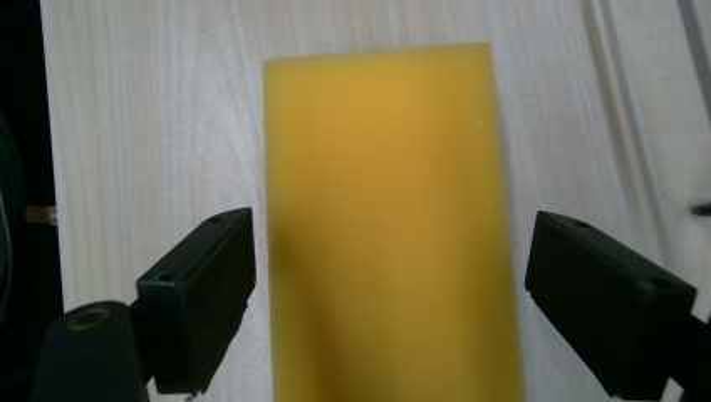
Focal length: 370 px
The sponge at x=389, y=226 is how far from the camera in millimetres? Roughly 93 mm.
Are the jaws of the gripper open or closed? Open, with a gap between them
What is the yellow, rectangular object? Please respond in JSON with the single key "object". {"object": "sponge"}
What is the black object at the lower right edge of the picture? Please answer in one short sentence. It is one of the gripper's jaws.
